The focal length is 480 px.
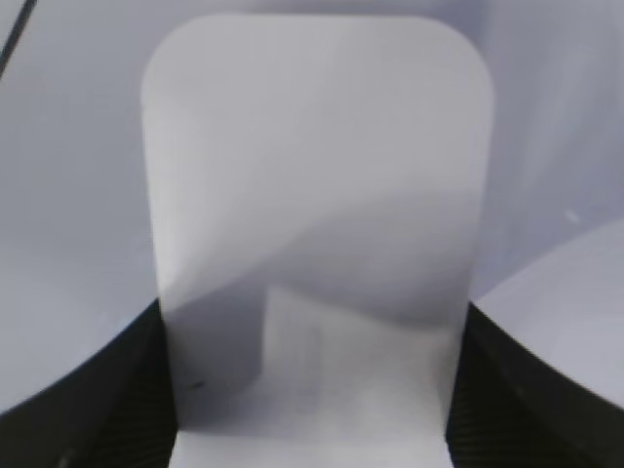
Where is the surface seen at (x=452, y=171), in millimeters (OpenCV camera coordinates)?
(25, -8, 88)

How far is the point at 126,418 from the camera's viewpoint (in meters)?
0.08

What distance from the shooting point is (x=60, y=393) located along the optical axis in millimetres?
75

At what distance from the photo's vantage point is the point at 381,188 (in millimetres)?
89

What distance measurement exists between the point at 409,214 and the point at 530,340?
2.80 inches

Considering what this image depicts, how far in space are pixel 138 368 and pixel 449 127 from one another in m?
0.07

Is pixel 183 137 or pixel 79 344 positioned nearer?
pixel 183 137

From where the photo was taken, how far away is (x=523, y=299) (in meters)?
0.13

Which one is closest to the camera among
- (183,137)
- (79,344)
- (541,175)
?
(183,137)

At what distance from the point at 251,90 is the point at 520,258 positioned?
0.08m

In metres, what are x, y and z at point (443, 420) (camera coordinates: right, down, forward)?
(0.029, 0.045, 0.107)

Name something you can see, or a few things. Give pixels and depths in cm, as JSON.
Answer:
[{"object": "eraser", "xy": [314, 224], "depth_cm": 9.1}]

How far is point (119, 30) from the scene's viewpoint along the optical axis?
102mm

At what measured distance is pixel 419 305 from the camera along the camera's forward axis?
0.10 meters

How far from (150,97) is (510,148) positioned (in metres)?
0.08

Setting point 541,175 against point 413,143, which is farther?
point 541,175

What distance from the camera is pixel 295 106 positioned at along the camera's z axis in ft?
0.28

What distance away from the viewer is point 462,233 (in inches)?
3.62
